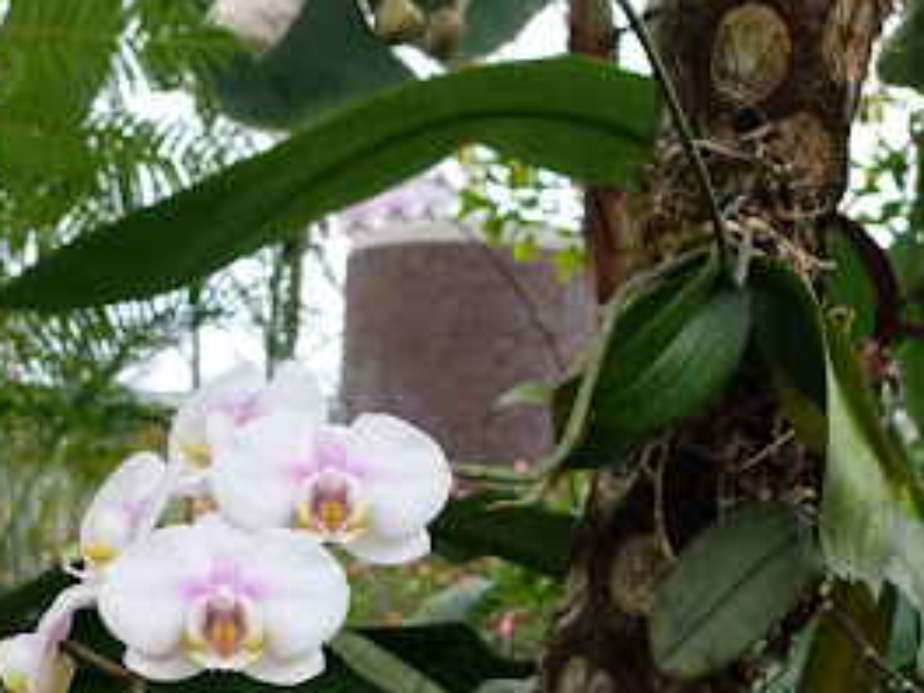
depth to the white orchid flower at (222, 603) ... 73.1 cm
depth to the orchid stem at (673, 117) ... 77.0 cm
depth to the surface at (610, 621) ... 90.1 cm
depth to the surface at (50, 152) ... 178.3 cm
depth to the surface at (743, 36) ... 87.2 cm
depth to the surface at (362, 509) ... 76.2 cm
